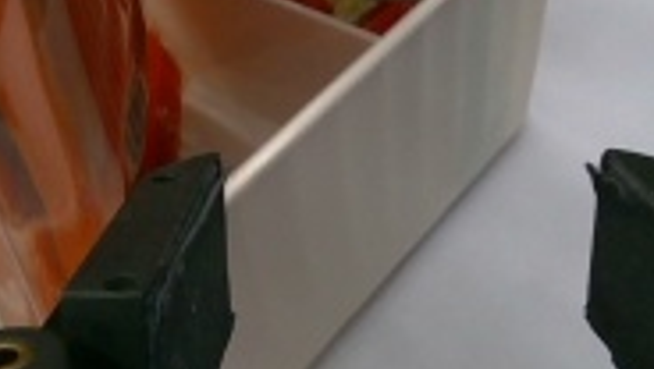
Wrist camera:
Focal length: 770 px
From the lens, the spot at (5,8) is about 92 millimeters away.
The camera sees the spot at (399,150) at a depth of 179 millimeters.
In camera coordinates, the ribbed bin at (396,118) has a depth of 168 millimeters.
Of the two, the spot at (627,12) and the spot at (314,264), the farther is the spot at (627,12).
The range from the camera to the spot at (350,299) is 199 millimeters.
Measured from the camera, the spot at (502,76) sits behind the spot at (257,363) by 39 millimeters.
